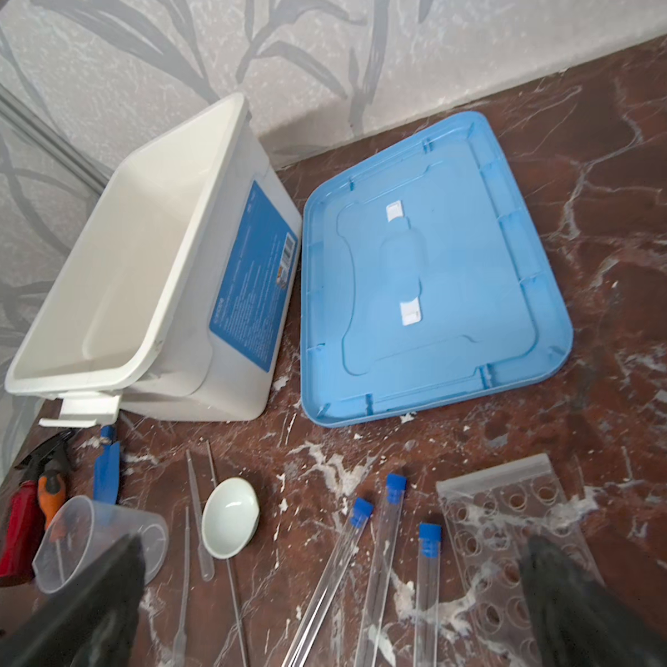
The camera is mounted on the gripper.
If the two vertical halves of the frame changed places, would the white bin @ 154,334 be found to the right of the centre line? yes
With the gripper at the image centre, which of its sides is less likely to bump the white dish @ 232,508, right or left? right
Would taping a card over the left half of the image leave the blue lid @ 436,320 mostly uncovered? yes
